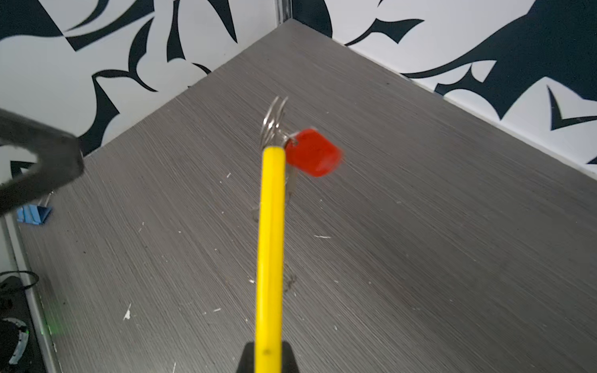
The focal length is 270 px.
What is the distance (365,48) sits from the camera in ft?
2.04

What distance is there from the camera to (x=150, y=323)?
33.2cm

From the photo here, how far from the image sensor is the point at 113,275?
1.199ft

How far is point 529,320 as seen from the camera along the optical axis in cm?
33.7

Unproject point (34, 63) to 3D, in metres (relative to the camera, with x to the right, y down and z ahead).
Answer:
(-0.450, -0.198, 0.413)

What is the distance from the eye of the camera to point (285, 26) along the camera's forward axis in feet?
2.21

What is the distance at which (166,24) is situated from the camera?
540 millimetres

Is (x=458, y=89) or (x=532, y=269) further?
(x=458, y=89)

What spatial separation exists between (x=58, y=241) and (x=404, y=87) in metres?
0.66

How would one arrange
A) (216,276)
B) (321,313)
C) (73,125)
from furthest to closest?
(73,125), (216,276), (321,313)

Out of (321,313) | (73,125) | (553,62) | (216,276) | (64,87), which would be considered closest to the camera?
(321,313)

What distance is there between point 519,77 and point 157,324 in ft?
2.05

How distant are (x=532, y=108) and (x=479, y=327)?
0.33 m

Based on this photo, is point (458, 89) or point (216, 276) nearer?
point (216, 276)

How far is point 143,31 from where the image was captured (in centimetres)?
51.4

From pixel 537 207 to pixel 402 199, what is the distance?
0.17 m

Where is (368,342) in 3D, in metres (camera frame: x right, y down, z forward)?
(0.081, 0.175, 0.322)

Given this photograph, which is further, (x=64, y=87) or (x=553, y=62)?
(x=64, y=87)

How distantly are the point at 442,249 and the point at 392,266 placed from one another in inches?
2.84

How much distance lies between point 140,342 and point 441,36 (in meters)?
0.65

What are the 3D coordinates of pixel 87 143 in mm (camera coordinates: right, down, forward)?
(-468, -89, 544)

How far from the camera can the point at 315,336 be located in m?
0.33

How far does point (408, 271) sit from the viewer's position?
1.198 ft
